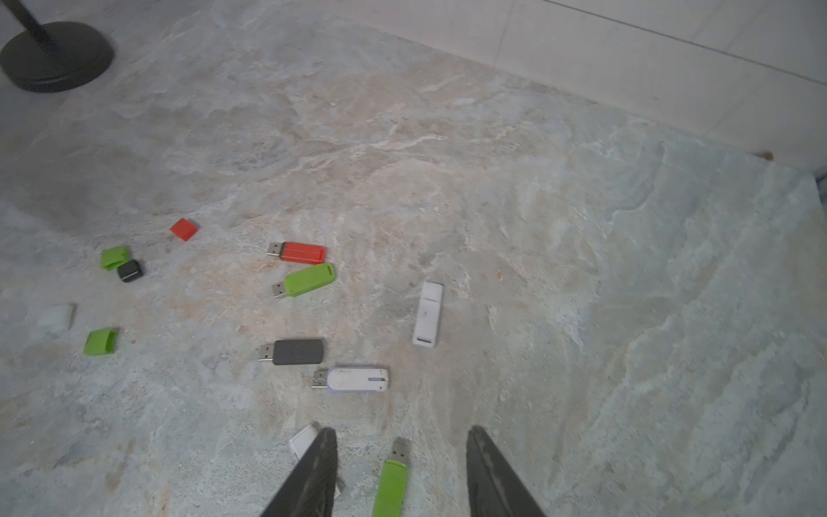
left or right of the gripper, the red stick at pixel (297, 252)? left
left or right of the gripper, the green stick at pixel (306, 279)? left
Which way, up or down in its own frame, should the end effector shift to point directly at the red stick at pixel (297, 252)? down
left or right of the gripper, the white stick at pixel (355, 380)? left
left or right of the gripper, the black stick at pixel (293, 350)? left
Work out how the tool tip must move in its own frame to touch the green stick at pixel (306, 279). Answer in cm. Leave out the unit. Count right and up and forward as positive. [-9.1, -3.8, 17.8]
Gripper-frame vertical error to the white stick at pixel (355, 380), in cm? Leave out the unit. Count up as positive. -8.9
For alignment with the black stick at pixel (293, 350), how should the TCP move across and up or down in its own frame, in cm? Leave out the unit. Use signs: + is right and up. [-9.3, -7.6]
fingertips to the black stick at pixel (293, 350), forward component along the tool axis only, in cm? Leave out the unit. 13.0
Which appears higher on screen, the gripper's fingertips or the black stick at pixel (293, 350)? the black stick at pixel (293, 350)
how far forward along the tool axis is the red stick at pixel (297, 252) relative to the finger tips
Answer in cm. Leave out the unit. 19.7
